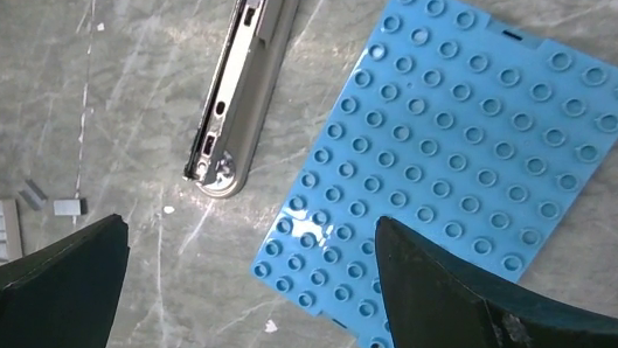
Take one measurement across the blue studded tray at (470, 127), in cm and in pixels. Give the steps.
True size ~ 12.4 cm
Edges: (326, 123), (546, 238)
Size in the image = sqrt((546 - 326)**2 + (238 - 123)**2) = 248 px
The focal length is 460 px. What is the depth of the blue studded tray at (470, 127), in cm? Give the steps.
Depth = focal length * true size / size in the image = 460 * 12.4 / 248 = 23.0 cm
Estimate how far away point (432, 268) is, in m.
0.10
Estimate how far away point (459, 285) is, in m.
0.09
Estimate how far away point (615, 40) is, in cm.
22.3
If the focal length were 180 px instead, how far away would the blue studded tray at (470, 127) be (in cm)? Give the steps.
Depth = focal length * true size / size in the image = 180 * 12.4 / 248 = 9.0 cm
